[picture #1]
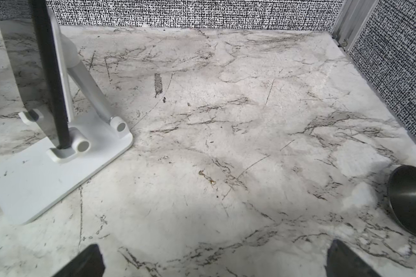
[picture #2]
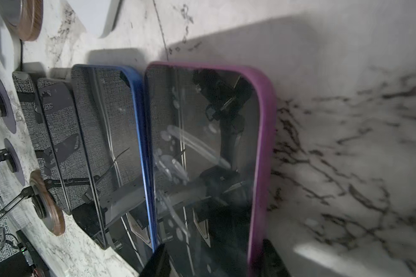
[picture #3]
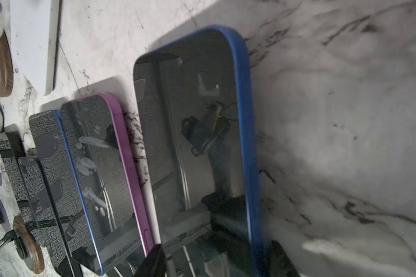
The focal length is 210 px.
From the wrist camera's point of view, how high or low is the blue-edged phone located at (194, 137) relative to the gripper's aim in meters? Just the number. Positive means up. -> 0.046
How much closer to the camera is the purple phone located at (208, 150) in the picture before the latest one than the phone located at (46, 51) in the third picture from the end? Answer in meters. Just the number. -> 0.035
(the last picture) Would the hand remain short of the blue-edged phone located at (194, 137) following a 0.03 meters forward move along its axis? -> No.
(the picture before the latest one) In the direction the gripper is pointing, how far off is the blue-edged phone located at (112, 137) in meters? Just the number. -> 0.056
